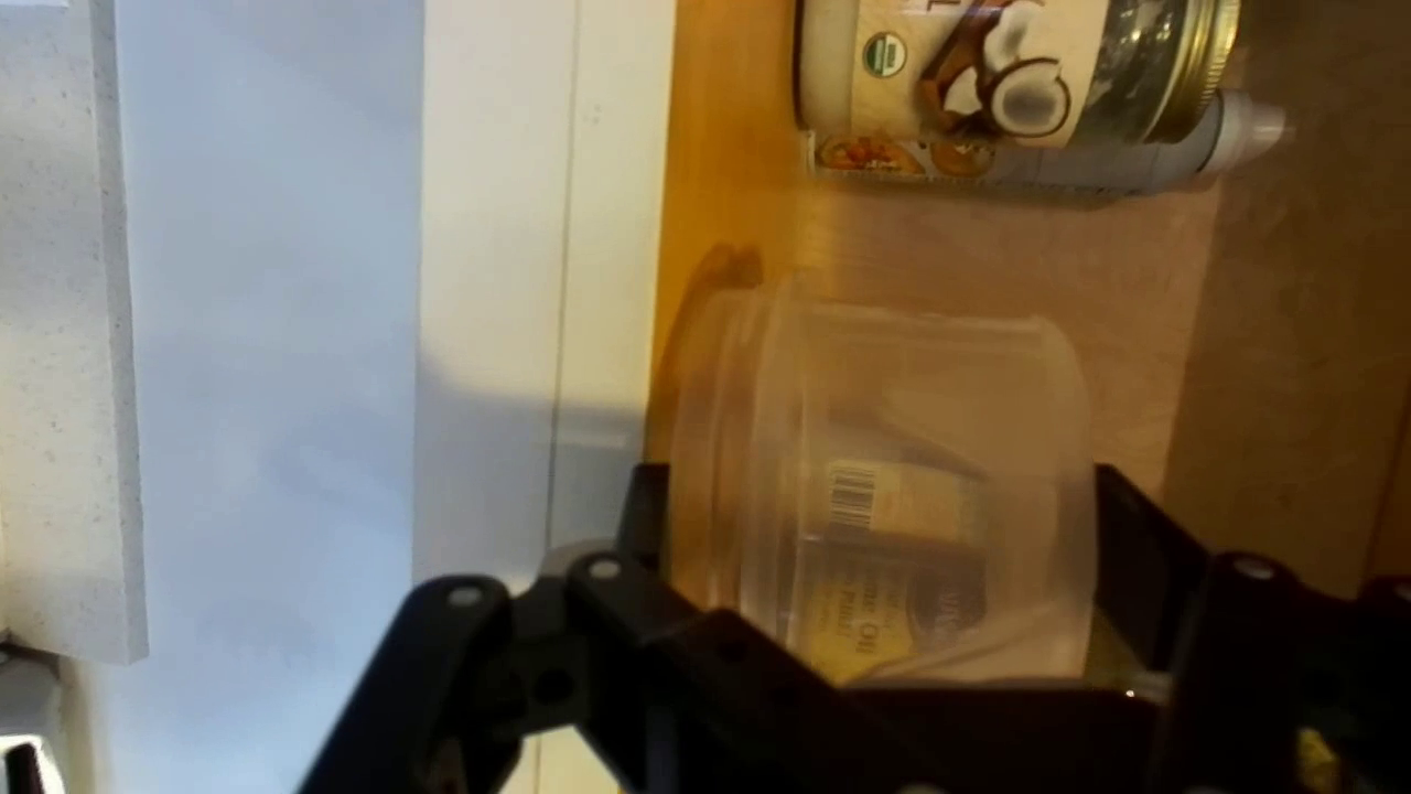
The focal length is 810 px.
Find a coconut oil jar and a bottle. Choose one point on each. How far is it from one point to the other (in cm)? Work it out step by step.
Coconut oil jar: pixel (1036, 73), depth: about 26.3 cm
Bottle: pixel (1241, 128), depth: about 32.5 cm
Gap in the image plane: about 10.8 cm
Depth gap = 32.5 - 26.3 = 6.2 cm
Distance = sqrt(gap in the image plane^2 + depth gap^2) = sqrt(10.8^2 + 6.2^2) = 12.5 cm
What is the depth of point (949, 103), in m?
0.277
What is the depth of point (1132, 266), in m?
0.389
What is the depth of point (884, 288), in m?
0.415
